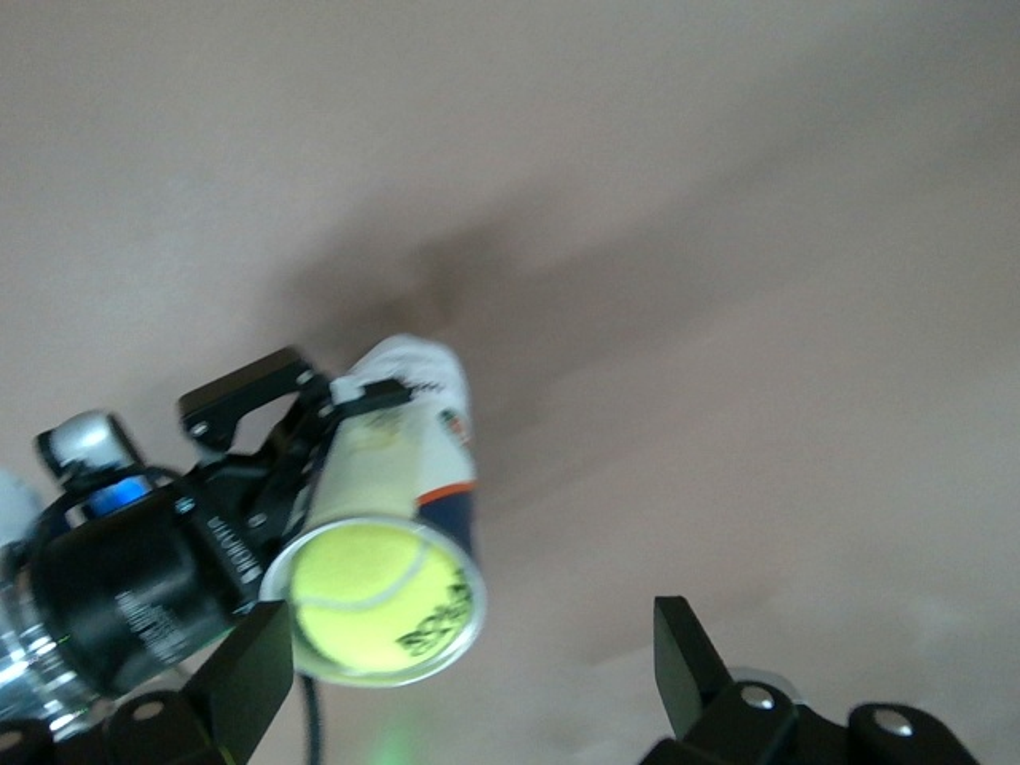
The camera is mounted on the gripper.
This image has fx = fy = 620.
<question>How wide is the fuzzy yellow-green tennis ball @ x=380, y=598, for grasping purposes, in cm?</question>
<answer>Close to 6 cm.</answer>
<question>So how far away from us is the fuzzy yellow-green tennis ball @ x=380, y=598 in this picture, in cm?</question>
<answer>22 cm or so.</answer>
